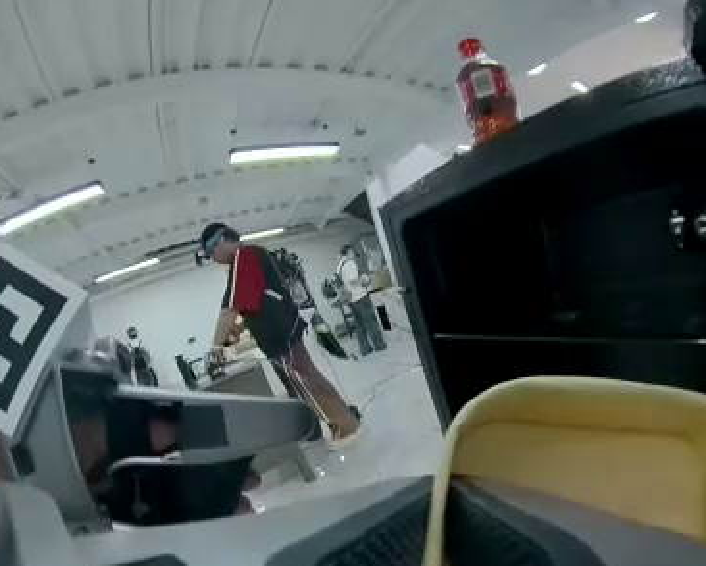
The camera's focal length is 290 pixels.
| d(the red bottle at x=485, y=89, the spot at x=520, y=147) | 13 centimetres |
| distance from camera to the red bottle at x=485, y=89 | 26 centimetres |
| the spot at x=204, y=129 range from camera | 275 centimetres |
